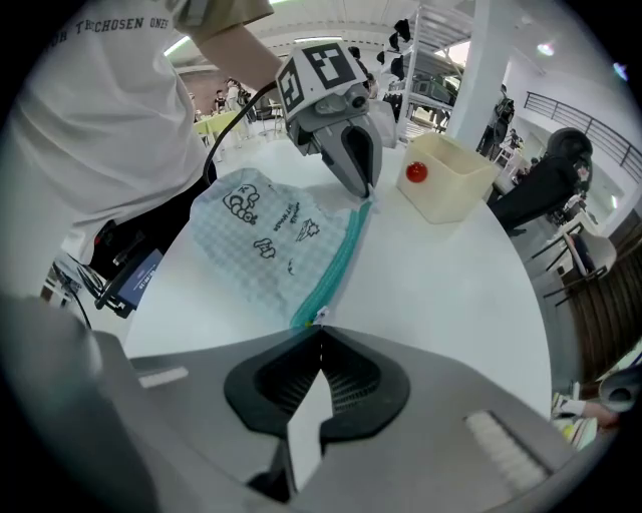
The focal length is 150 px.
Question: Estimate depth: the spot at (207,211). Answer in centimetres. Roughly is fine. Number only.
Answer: 14

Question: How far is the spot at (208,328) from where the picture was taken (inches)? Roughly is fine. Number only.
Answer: 4

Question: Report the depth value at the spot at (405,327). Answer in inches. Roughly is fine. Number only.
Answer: 5

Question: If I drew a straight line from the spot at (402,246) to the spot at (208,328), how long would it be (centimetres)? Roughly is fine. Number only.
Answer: 22

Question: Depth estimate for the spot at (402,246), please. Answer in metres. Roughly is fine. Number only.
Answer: 0.17

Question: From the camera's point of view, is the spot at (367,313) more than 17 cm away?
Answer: No.

